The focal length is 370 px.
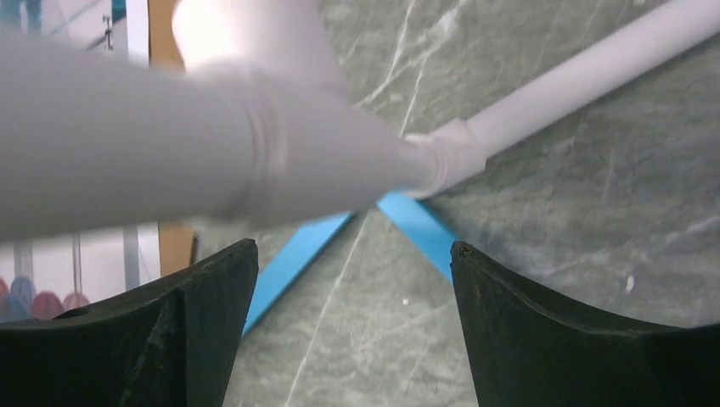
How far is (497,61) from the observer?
0.223 m

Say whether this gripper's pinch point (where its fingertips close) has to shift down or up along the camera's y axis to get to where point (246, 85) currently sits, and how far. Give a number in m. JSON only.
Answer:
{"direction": "up", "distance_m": 0.042}

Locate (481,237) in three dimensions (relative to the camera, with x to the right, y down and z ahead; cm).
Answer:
(7.2, 2.2, 22.9)

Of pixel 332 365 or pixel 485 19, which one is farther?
pixel 332 365

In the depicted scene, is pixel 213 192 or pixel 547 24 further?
pixel 547 24

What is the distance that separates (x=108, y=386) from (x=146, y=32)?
0.342 metres

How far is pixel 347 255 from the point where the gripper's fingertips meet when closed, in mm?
114

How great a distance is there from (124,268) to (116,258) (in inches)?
0.52

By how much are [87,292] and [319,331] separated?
0.255 meters

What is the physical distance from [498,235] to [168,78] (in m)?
0.203

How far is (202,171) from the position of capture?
2.57 inches

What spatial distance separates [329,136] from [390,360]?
0.206m

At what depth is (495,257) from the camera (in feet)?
0.743

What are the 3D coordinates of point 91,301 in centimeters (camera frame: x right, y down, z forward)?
(-27.0, 9.8, 35.7)

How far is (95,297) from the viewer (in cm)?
35.4

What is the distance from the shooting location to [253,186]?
76 millimetres

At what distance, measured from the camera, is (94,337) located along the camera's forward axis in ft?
0.203

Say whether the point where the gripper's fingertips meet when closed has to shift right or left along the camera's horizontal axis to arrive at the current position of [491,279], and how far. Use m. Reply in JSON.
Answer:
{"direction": "right", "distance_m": 0.040}

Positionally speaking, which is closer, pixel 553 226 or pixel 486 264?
pixel 486 264

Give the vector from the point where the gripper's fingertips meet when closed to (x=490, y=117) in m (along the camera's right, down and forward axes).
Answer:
(0.073, -0.065, 0.051)

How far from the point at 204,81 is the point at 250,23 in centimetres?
2.1

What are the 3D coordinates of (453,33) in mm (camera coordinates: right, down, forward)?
(55, -106, 231)

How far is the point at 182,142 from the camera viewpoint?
0.061 m

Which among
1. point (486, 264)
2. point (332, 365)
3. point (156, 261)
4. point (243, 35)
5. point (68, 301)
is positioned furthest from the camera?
point (68, 301)

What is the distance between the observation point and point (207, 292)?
105 mm

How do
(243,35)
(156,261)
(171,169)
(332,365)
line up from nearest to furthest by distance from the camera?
(171,169) < (243,35) < (332,365) < (156,261)

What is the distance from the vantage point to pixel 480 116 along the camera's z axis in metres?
0.203
